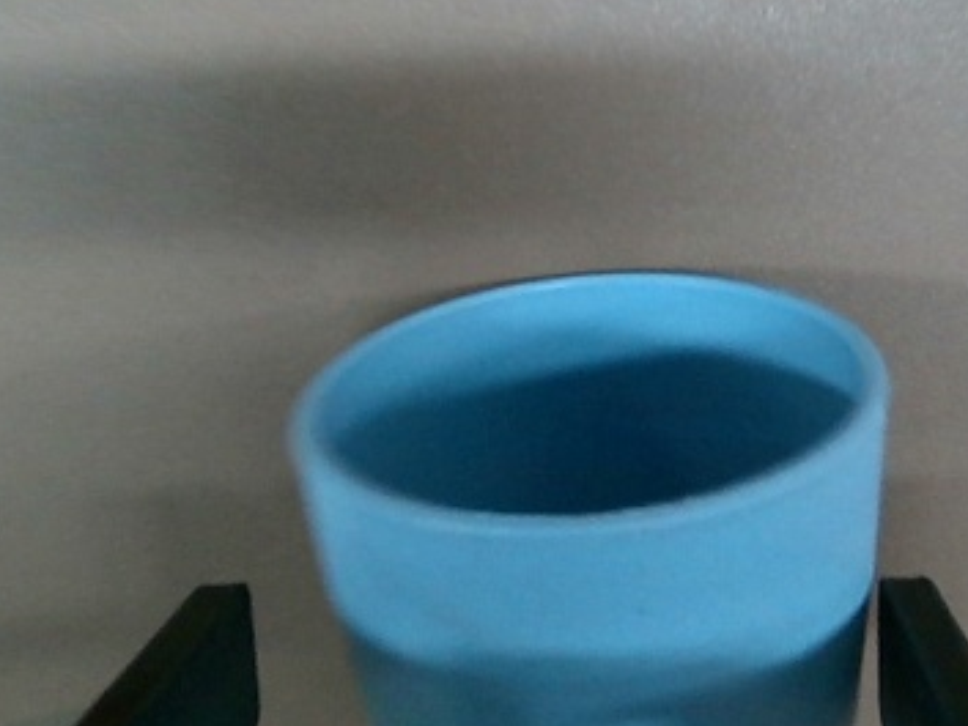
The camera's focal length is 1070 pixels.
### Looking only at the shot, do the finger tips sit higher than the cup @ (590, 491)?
nope

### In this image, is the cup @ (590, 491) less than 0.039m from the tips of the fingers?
yep

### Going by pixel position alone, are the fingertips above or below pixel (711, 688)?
above

